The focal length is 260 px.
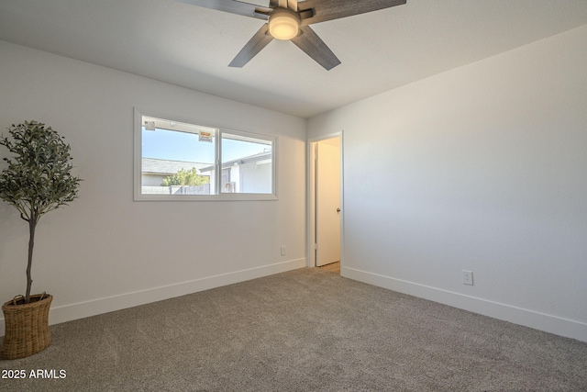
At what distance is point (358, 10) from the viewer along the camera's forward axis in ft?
4.83

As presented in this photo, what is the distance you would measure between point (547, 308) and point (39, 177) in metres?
4.19

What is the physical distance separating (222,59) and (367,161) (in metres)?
2.14

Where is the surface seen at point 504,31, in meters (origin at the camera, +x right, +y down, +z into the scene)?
(1.70, -1.32, 2.11)

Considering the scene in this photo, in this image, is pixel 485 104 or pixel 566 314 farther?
pixel 485 104

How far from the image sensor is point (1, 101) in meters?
2.20

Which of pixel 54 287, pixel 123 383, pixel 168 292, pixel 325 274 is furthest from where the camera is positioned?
pixel 325 274

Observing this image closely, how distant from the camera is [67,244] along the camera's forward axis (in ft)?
8.03

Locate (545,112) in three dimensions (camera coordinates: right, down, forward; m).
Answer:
(2.15, -0.71, 2.23)

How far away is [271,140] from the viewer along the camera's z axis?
3986mm

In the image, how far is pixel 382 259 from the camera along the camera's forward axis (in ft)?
11.0

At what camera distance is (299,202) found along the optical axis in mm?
4312

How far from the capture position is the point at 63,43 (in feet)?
7.41

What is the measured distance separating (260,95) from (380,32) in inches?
66.7

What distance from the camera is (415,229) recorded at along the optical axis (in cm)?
305

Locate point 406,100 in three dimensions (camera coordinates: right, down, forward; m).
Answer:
(1.35, -1.14, 3.12)

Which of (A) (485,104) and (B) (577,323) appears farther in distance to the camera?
(A) (485,104)

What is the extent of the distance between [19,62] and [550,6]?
423 cm

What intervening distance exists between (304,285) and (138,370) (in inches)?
79.4

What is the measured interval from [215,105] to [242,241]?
186cm

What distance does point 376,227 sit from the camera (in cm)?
343

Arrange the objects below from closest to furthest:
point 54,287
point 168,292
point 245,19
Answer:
point 245,19, point 54,287, point 168,292

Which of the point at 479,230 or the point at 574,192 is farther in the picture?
the point at 479,230
